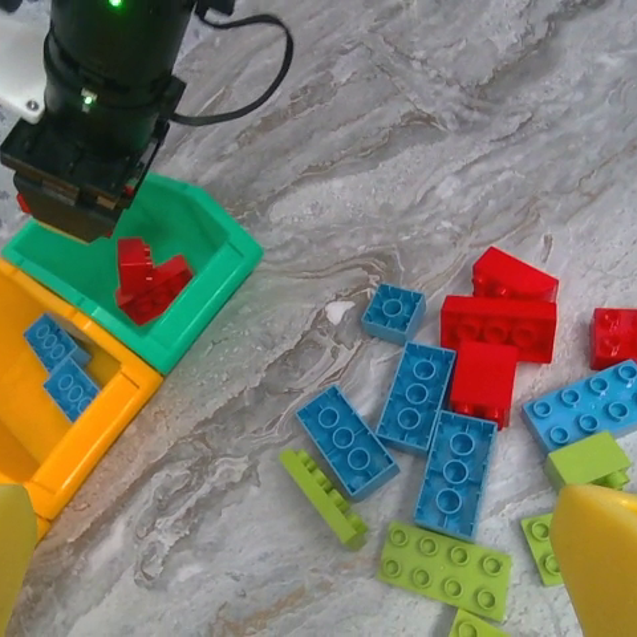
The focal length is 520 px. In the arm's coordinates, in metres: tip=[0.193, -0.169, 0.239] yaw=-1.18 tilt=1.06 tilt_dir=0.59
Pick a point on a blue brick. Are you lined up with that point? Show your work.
Blue brick: pixel (361, 463)
Going straight down, the gripper lands at: (436, 609)
Offset right in the image ~ -0.029 m
Offset up in the image ~ 0.076 m
Image right, in the arm's axes = (cos(yaw), sin(yaw)) = (cos(-1.18), sin(-1.18)) = (0.381, -0.925)
Image up, in the arm's axes = (-sin(yaw), cos(yaw)) = (0.925, 0.381)
Move = offset right * image right + offset up * image up = -0.029 * (0.381, -0.925) + 0.076 * (0.925, 0.381) = (0.059, 0.056) m
Goal = tip + move = (0.193, -0.169) + (0.059, 0.056) = (0.252, -0.113) m
Length of the move = sqrt(0.059**2 + 0.056**2) = 0.081 m
Lined up (within 0.02 m)? 0.081 >= 0.02, so no
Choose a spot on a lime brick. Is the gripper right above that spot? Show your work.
Lime brick: pixel (453, 571)
Going straight down, the gripper lands at: (436, 609)
Offset right in the image ~ 0.012 m
Offset up in the image ~ 0.017 m
Image right, in the arm's axes = (cos(yaw), sin(yaw)) = (cos(-1.18), sin(-1.18)) = (0.381, -0.925)
Image up, in the arm's axes = (-sin(yaw), cos(yaw)) = (0.925, 0.381)
Move = offset right * image right + offset up * image up = 0.012 * (0.381, -0.925) + 0.017 * (0.925, 0.381) = (0.020, -0.005) m
Goal = tip + move = (0.193, -0.169) + (0.020, -0.005) = (0.213, -0.174) m
Length of the move = sqrt(0.020**2 + (-0.005)**2) = 0.021 m
Lined up (within 0.02 m)? 0.021 >= 0.02, so no
